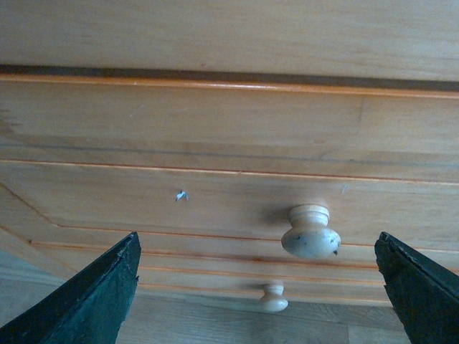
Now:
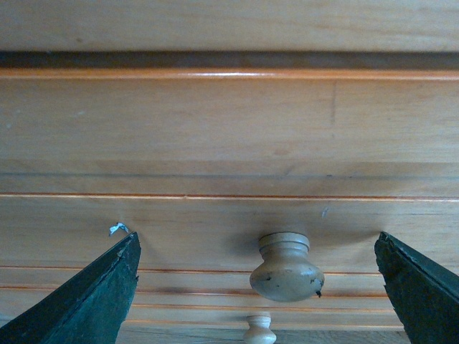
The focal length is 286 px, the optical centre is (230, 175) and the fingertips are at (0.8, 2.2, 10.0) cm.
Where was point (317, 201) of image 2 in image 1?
[340, 179]
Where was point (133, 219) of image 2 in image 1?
[194, 189]
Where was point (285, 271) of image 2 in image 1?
[311, 233]
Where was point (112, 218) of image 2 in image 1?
[178, 187]
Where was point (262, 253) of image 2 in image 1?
[291, 220]
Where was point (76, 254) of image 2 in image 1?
[137, 218]
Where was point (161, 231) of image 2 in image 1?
[213, 199]
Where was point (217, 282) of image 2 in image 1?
[245, 249]
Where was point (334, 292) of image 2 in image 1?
[343, 263]
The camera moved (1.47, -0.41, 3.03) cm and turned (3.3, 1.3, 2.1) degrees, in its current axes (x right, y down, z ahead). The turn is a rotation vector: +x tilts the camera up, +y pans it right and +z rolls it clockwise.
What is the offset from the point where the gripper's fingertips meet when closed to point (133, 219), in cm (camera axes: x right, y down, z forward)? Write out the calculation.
Match in image 1: (194, 189)
Lens distortion: small
With the camera's turn undone = (194, 189) rotated by (-3.3, -1.3, -2.1) degrees = (188, 207)
Parallax in x = 188 - 133 = 55 px
Pixels from centre = 188 - 230 = -42 px
Depth = (focal length · move right - pixels from centre · move ahead) / parallax = (286 · 1.47 - (-42) · 3.03) / 55 = (420.42 - (-127.26)) / 55 = 547.68 / 55 = 10.0 cm
Right of the camera = (x - centre x) · depth / focal length = (133 - 230) · 10.0 / 286 = -3.4 cm
Down from the camera = (y - centre y) · depth / focal length = (219 - 175) · 10.0 / 286 = 1.5 cm
Offset = (right, down, depth) - fingertips = (-3.4, 1.5, 10.0) - (0.8, 2.2, 10.0) = (-4.2, -0.7, 0.0) cm
Would closing now pinch that exact spot? maybe
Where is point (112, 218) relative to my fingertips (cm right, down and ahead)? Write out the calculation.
Match in image 1: (178, 187)
Lens distortion: small
With the camera's turn undone = (178, 187) rotated by (-3.3, -1.3, -2.1) degrees = (172, 206)
Parallax in x = 172 - 112 = 60 px
Pixels from centre = 172 - 230 = -58 px
Depth = (focal length · move right - pixels from centre · move ahead) / parallax = (286 · 1.47 - (-58) · 3.03) / 60 = (420.42 - (-175.74)) / 60 = 596.16 / 60 = 9.9 cm
Right of the camera = (x - centre x) · depth / focal length = (112 - 230) · 9.9 / 286 = -4.1 cm
Down from the camera = (y - centre y) · depth / focal length = (218 - 175) · 9.9 / 286 = 1.5 cm
Offset = (right, down, depth) - fingertips = (-4.1, 1.5, 9.9) - (0.8, 2.2, 10.0) = (-4.9, -0.7, -0.1) cm
Would closing now pinch that exact spot? maybe
